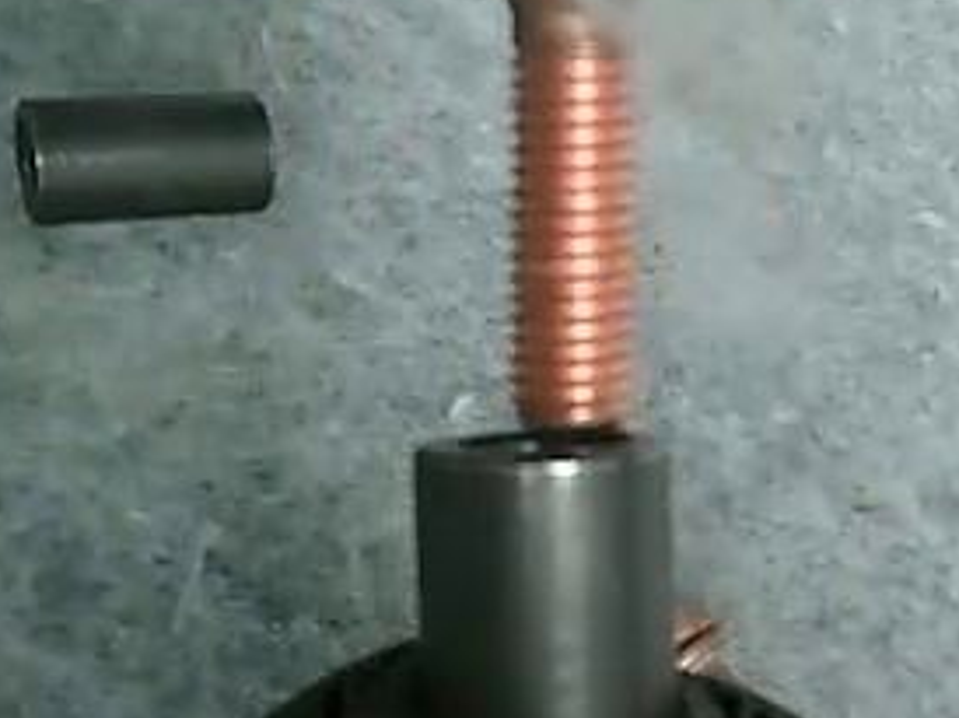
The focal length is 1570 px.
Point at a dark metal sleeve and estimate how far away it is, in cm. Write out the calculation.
Pixel: (183, 152)
Endpoints: (19, 162), (271, 154)
Span in the image = √((271 - 19)² + (162 - 154)²) = 252 px
Real span ≈ 3.4 cm
Depth = focal length · real span / span in the image = 1570 · 3.4 / 252 = 21.2 cm
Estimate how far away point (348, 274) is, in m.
0.234
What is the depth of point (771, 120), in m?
0.291
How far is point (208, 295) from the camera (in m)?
0.223
